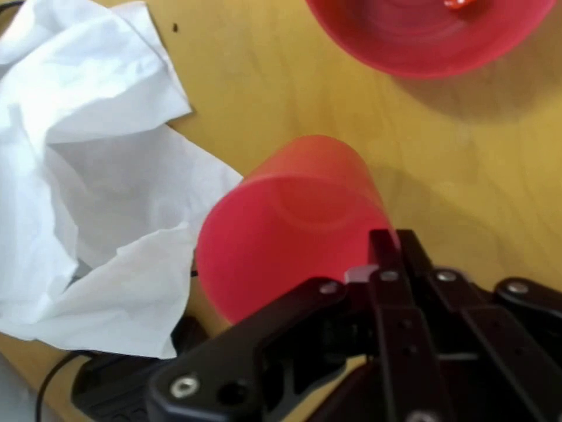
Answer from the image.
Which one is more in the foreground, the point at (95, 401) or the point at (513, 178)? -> point at (513, 178)
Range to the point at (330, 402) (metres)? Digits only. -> 0.084
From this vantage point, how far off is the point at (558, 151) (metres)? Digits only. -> 0.250
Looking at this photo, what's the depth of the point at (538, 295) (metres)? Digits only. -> 0.112
